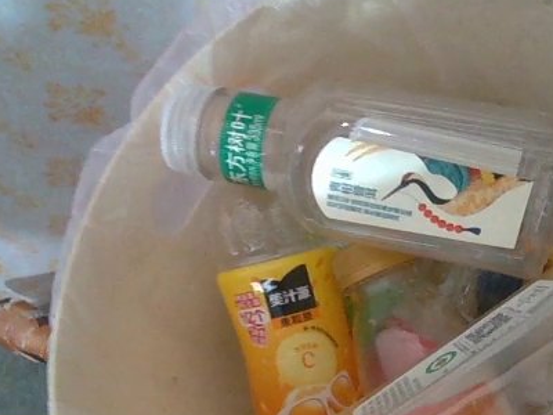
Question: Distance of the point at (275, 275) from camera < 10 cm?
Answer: no

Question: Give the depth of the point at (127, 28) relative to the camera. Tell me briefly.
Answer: Approximately 39.9 cm.

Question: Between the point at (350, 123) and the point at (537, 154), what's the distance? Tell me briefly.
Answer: ~6.6 cm

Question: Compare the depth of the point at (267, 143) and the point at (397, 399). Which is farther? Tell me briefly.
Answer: Probably the point at (267, 143).

